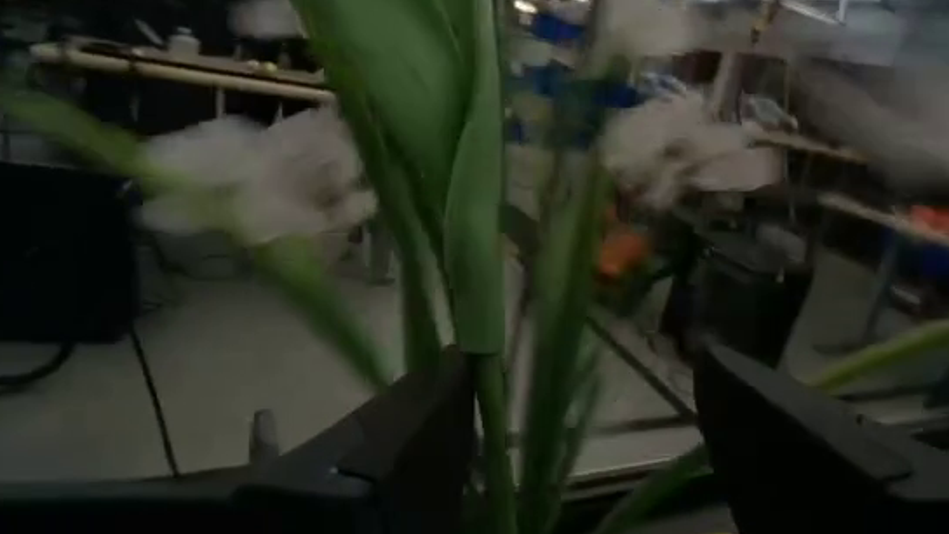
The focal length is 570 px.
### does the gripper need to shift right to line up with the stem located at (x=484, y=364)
no

